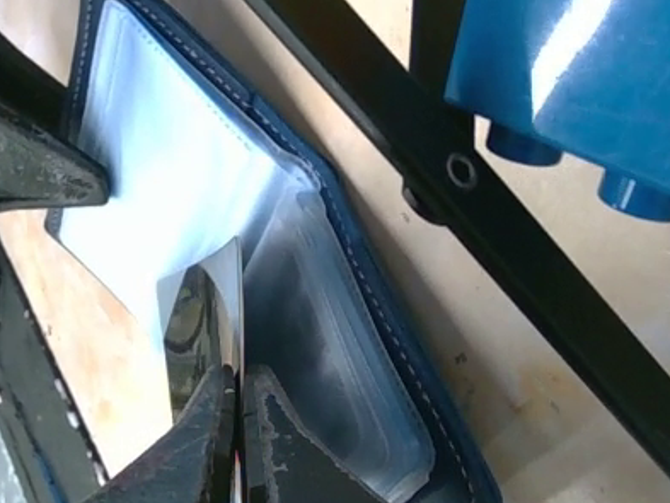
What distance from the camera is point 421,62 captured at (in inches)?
3.77

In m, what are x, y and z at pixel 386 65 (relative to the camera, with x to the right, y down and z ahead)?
(0.005, -0.021, 0.083)

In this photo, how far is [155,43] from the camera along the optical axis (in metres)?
0.178

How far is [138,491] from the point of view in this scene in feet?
0.267

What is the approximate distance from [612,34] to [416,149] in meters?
0.022

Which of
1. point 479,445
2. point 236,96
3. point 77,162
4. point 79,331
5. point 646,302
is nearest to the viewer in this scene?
point 646,302

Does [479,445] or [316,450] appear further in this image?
[479,445]

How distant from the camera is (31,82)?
0.202 meters

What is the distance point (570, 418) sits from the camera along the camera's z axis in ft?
0.403

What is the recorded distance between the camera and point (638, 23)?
0.237 feet

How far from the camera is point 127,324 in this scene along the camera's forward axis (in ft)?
0.856

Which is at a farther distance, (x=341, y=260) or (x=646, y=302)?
(x=341, y=260)

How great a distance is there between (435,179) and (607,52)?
21mm

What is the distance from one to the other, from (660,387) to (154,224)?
144 millimetres

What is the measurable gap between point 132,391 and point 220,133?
0.136 metres

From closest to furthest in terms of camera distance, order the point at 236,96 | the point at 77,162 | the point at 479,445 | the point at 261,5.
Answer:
the point at 261,5
the point at 479,445
the point at 236,96
the point at 77,162

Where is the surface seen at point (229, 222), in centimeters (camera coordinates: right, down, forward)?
(-2.6, -0.7, 17.5)

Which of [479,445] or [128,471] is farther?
[479,445]

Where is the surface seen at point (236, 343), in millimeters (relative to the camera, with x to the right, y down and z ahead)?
(-19, 18, 142)

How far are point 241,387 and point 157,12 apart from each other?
0.097 meters

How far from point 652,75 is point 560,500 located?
0.080m

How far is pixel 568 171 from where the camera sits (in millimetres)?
116

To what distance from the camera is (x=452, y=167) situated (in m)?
0.085
